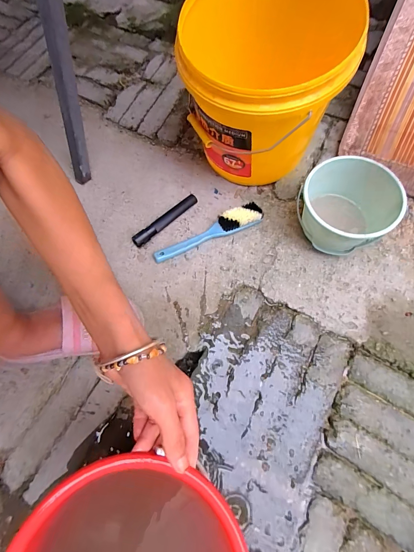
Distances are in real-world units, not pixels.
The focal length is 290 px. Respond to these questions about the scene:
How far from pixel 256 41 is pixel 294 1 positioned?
0.308ft

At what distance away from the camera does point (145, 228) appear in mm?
557

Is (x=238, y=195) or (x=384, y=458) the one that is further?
(x=238, y=195)

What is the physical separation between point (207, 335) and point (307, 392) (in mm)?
180

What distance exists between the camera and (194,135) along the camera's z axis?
65.0 centimetres

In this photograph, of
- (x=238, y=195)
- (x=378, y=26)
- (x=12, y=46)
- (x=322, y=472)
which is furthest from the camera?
(x=12, y=46)

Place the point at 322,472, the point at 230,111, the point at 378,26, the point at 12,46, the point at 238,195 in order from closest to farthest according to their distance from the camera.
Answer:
the point at 230,111 → the point at 322,472 → the point at 238,195 → the point at 378,26 → the point at 12,46

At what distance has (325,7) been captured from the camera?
45.3 centimetres

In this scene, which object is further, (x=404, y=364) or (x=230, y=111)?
(x=404, y=364)

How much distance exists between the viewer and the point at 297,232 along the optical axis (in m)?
0.578

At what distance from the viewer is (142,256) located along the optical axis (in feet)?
1.809

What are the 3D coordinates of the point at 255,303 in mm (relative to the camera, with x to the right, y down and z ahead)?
(86, 45, 528)

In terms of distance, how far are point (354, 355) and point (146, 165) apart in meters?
0.558

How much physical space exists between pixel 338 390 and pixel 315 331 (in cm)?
9.3

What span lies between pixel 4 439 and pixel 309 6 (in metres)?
0.860

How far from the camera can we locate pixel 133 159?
2.110 feet

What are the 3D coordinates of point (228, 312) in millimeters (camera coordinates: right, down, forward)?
(36, 62, 521)

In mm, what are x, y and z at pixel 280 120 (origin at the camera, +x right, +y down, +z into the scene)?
(106, -225, 404)

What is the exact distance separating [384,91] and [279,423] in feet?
2.167

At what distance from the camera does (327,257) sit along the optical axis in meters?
0.554

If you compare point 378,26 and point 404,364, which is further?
point 378,26

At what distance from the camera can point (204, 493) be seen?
0.937ft

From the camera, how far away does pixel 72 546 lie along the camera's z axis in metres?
0.273
